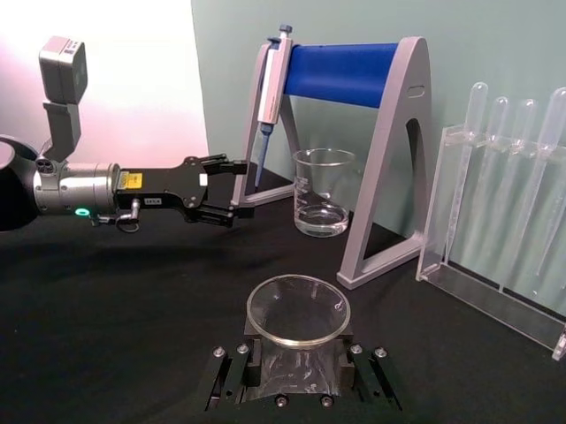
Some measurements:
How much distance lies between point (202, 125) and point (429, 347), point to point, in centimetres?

94.1 cm.

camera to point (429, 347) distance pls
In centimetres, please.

33.0 cm.

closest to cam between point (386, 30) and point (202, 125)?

Point (386, 30).

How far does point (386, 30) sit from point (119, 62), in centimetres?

73.6 cm.

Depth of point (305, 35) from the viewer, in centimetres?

60.3 cm.

